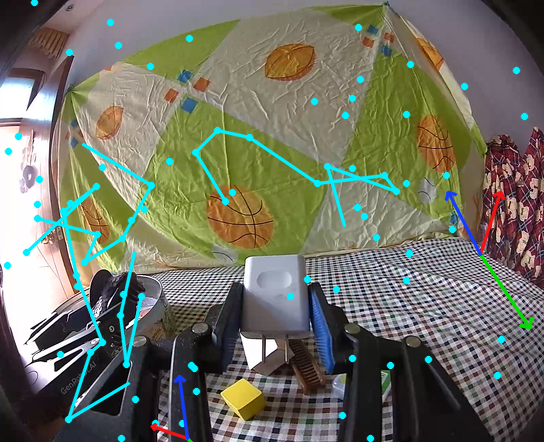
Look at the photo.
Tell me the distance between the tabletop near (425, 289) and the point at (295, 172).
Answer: 35.2 centimeters
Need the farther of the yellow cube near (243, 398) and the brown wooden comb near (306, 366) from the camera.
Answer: The brown wooden comb
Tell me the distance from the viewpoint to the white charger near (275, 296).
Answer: 10.7 centimeters
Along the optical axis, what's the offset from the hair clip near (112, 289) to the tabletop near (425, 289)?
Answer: 13.5 centimeters
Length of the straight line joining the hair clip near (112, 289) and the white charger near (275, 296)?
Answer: 14.6 centimeters
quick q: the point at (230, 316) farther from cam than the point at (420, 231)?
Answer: No
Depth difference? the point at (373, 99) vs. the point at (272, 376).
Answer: 20.2 centimeters
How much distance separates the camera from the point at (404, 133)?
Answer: 39.9 centimeters
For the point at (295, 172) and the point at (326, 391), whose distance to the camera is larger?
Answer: The point at (295, 172)
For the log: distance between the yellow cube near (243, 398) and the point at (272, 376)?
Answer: 5.4 centimeters
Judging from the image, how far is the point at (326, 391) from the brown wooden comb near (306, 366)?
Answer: 3.5 centimeters
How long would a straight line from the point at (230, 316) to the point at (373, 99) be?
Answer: 53.9 centimeters
